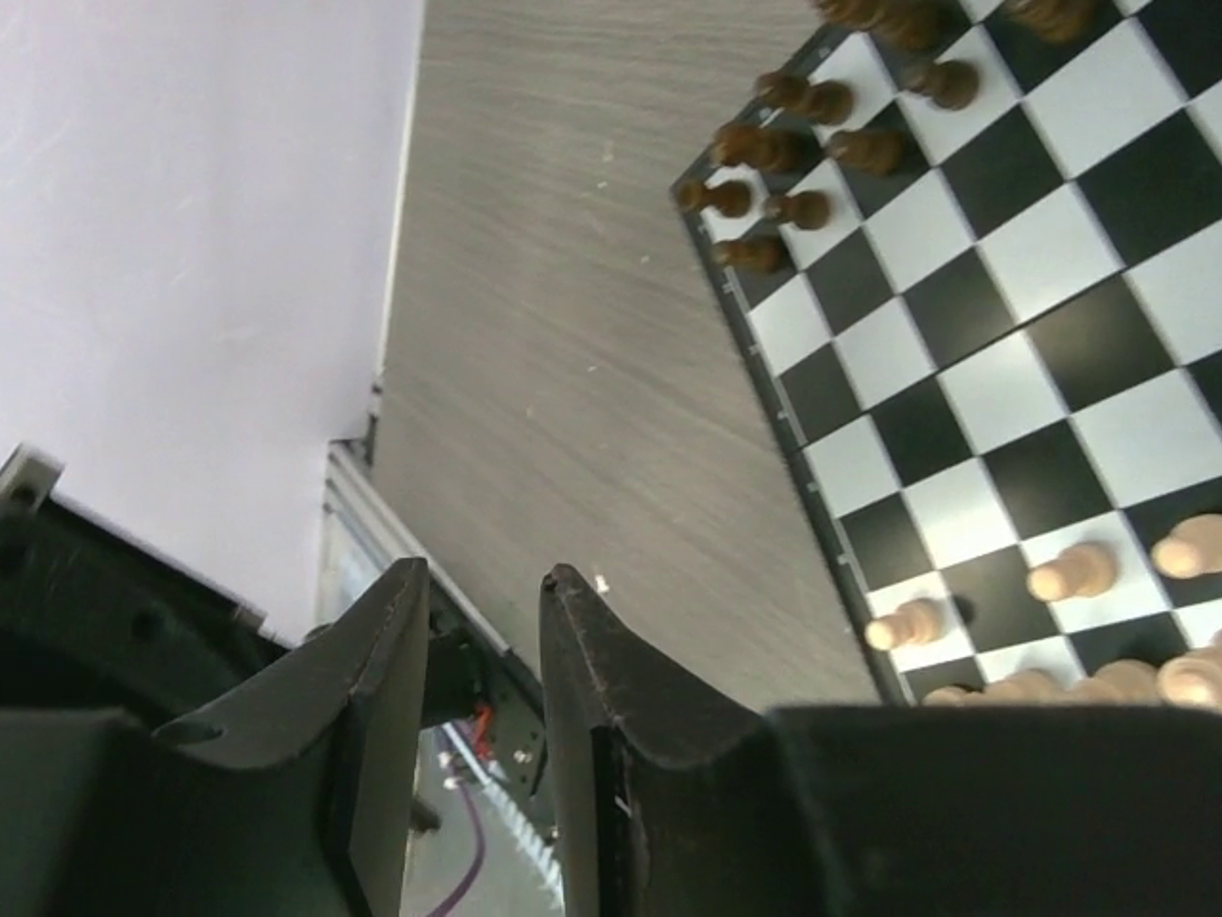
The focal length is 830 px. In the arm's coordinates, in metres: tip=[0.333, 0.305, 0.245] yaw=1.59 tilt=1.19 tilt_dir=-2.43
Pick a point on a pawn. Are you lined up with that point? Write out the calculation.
Pawn: pixel (1205, 549)
Spot straight below the gripper: (1045, 495)
Offset right in the image ≈ 0.047 m
Offset up in the image ≈ -0.009 m
Image right, in the arm's axes = (cos(yaw), sin(yaw)) = (cos(1.59), sin(1.59)) = (-0.019, 1.000)
Image up, in the arm's axes = (-sin(yaw), cos(yaw)) = (-1.000, -0.019)
Move = offset right · image right + offset up · image up = 0.047 · (-0.019, 1.000) + (-0.009) · (-1.000, -0.019) = (0.008, 0.047) m
New position = tip + move = (0.333, 0.305) + (0.008, 0.047) = (0.341, 0.352) m
Length of the move = √(0.008² + 0.047²) = 0.048 m
Lined up (within 0.02 m)? 0.048 ≥ 0.02, so no
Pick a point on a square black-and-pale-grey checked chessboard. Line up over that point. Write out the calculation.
Square black-and-pale-grey checked chessboard: pixel (1026, 342)
Spot straight below the gripper: (1045, 495)
Offset right in the image ≈ -0.006 m
Offset up in the image ≈ 0.049 m
Image right, in the arm's axes = (cos(yaw), sin(yaw)) = (cos(1.59), sin(1.59)) = (-0.019, 1.000)
Image up, in the arm's axes = (-sin(yaw), cos(yaw)) = (-1.000, -0.019)
Move = offset right · image right + offset up · image up = -0.006 · (-0.019, 1.000) + 0.049 · (-1.000, -0.019) = (-0.049, -0.007) m
New position = tip + move = (0.333, 0.305) + (-0.049, -0.007) = (0.284, 0.298) m
Length of the move = √((-0.049)² + (-0.007)²) = 0.049 m
Lined up already (within 0.02 m)? 0.049 ≥ 0.02, so no
